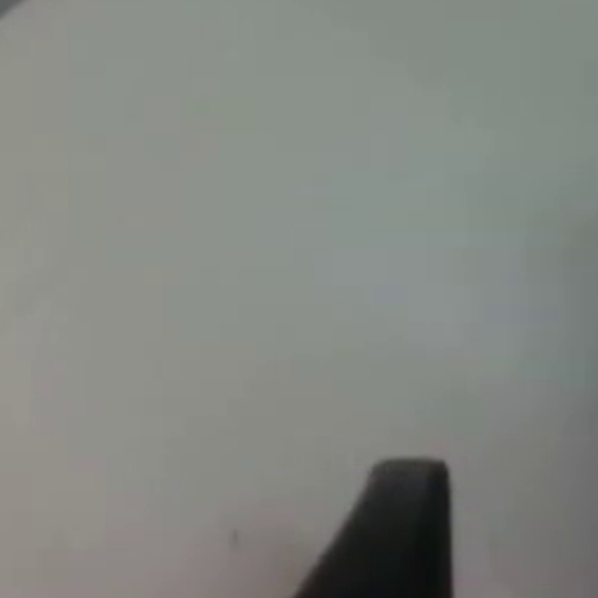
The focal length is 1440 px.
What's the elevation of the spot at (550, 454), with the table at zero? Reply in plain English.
Measured up from the table, the spot at (550, 454) is at 0 mm.
